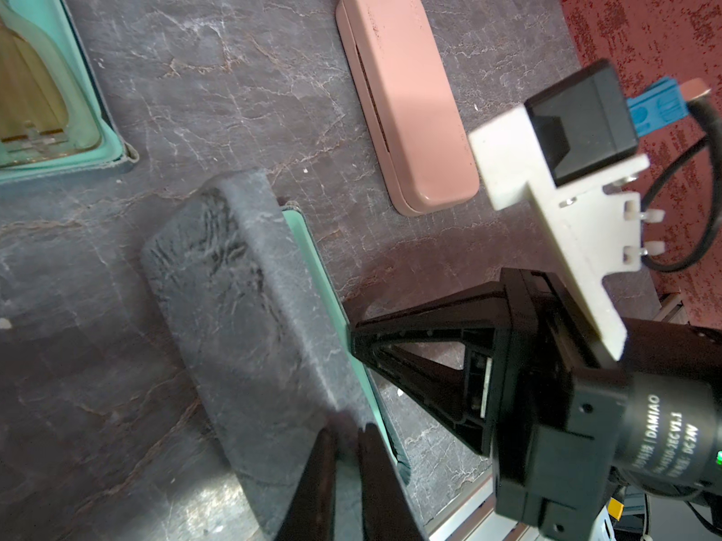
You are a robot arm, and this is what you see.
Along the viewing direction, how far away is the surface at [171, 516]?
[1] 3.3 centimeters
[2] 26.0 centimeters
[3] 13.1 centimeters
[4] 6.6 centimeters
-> [3]
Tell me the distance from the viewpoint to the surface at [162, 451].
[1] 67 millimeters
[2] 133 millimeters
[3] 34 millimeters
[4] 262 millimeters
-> [2]
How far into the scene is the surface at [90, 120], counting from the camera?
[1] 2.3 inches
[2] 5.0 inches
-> [2]
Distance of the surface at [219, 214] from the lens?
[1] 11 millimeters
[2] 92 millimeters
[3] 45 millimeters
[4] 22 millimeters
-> [2]
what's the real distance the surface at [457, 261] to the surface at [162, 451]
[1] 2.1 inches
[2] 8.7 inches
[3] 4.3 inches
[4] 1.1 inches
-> [2]
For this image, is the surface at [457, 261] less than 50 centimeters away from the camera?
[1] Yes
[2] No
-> [1]
